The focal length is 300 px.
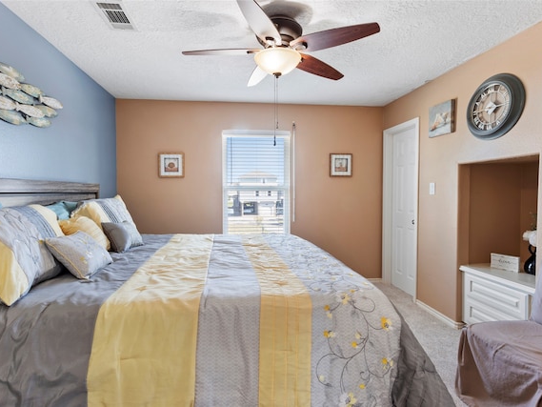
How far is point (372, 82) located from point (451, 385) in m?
2.69

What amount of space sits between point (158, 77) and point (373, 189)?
292 centimetres

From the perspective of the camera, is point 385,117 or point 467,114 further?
point 385,117

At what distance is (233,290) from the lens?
53.8 inches

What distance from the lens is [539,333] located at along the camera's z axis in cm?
166

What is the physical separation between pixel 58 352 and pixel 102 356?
176 millimetres

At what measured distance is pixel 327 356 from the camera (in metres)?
1.24

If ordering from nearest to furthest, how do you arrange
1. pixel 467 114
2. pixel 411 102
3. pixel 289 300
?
pixel 289 300, pixel 467 114, pixel 411 102

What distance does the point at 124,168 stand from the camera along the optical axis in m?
3.60

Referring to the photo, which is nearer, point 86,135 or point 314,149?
point 86,135

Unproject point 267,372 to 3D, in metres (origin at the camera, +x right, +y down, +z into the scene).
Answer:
(-0.02, 0.69, 1.21)

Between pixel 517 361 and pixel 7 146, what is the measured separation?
3.10 meters

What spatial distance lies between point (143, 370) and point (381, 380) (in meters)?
0.98

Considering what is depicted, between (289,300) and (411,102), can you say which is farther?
(411,102)

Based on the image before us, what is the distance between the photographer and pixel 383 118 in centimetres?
398

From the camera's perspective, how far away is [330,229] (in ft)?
13.0

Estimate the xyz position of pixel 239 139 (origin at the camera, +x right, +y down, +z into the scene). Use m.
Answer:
(-0.41, -0.83, 3.83)

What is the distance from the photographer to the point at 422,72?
287 cm

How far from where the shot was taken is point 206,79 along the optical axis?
2.95m

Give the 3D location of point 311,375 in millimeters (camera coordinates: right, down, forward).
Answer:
(167, 706, 1228)

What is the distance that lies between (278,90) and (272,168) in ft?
3.34

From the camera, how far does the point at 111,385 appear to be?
1.15 meters

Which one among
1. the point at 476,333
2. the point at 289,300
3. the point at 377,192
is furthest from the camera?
the point at 377,192
